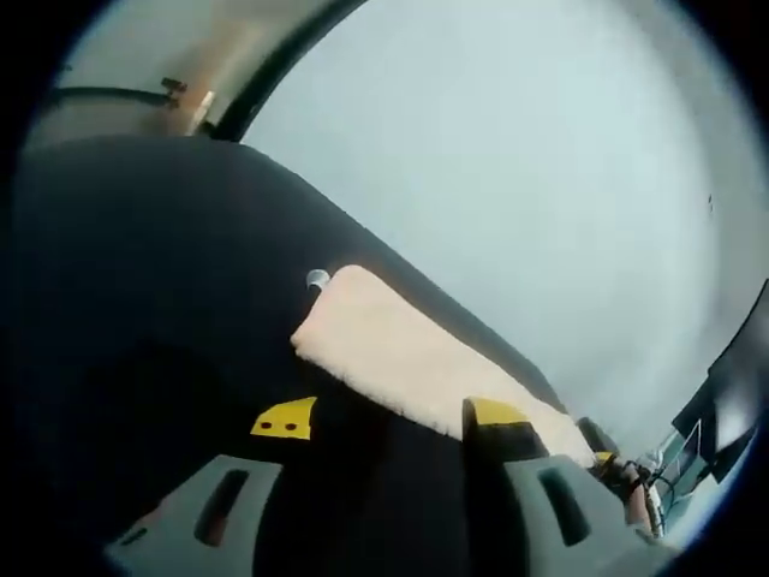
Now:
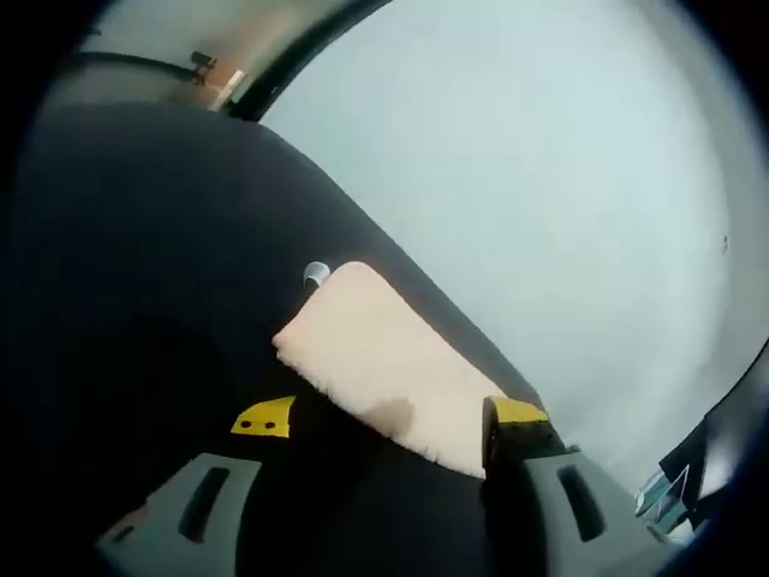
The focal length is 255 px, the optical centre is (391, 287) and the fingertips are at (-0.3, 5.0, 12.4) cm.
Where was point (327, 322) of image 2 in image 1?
[339, 321]
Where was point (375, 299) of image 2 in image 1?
[375, 298]
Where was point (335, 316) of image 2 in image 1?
[345, 315]
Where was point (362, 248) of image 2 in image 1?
[356, 253]
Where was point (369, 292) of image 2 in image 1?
[368, 291]
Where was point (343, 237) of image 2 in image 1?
[337, 244]
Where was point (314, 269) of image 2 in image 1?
[315, 276]
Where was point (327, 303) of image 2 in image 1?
[332, 303]
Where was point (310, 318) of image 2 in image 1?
[319, 318]
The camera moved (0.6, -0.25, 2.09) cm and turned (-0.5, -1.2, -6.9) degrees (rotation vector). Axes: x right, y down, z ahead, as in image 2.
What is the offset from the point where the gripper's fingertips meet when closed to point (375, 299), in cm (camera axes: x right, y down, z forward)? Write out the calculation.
Same point in image 1: (375, 298)
Lens distortion: small
With the camera's turn undone = (375, 298) rotated by (0.5, 1.2, 6.9) degrees = (379, 294)
Parallax in y = 294 - 299 = -5 px, too small to triangulate
Depth by eye: about 24.6 cm
Right of the camera = (x - centre x) * depth / focal length = (375 - 391) * 24.6 / 255 = -1.5 cm
Down from the camera = (y - centre y) * depth / focal length = (299 - 287) * 24.6 / 255 = 1.2 cm
From the fingertips = (right, down, depth) - fingertips = (-1.5, 1.2, 24.6) - (-0.3, 5.0, 12.4) = (-1.2, -3.8, 12.2) cm
Between the fingers? no
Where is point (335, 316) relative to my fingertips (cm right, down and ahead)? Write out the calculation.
Same point in image 1: (345, 315)
Lens distortion: small
With the camera's turn undone = (345, 315) rotated by (0.5, 1.2, 6.9) degrees = (348, 307)
Parallax in x = 348 - 335 = 13 px
Pixels from centre = 348 - 391 = -43 px
Depth = (focal length * move right - pixels from centre * move ahead) / parallax = (255 * 0.6 - (-43) * 2.09) / 13 = (153 - (-89.87)) / 13 = 242.87 / 13 = 18.7 cm
Right of the camera = (x - centre x) * depth / focal length = (335 - 391) * 18.7 / 255 = -4.1 cm
Down from the camera = (y - centre y) * depth / focal length = (316 - 287) * 18.7 / 255 = 2.1 cm
From the fingertips = (right, down, depth) - fingertips = (-4.1, 2.1, 18.7) - (-0.3, 5.0, 12.4) = (-3.8, -2.9, 6.3) cm
Between the fingers? no
